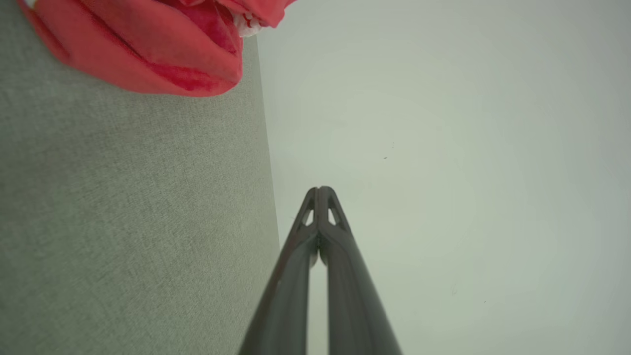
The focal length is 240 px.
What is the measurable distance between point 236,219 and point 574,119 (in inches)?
24.45

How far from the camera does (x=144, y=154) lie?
172 millimetres

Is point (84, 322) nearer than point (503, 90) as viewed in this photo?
Yes

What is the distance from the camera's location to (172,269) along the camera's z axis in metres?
0.197

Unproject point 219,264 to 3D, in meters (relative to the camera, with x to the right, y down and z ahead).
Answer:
(-0.110, 0.086, 0.270)

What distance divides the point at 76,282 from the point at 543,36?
669 mm

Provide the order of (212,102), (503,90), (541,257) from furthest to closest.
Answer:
(541,257) > (503,90) > (212,102)

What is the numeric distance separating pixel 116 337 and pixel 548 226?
724 millimetres

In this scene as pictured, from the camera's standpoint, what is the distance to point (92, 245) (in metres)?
0.135

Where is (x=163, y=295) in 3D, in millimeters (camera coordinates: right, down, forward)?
(-122, 85, 186)

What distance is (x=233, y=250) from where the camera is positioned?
0.309m

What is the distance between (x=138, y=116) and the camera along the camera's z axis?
16.8 centimetres

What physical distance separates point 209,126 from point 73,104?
139mm

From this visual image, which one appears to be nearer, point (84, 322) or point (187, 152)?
point (84, 322)

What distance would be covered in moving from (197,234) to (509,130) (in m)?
0.550

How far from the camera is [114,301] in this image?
0.147 m

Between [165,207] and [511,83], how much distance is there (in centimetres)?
56.6

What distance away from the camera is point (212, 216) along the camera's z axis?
261mm

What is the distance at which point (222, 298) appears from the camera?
0.275 m

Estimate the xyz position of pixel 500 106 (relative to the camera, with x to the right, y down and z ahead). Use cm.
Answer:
(34.2, -15.4, 43.5)

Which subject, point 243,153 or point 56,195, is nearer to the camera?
point 56,195

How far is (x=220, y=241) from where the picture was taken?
27.6 centimetres

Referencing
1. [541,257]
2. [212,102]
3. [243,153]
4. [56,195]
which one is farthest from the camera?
[541,257]
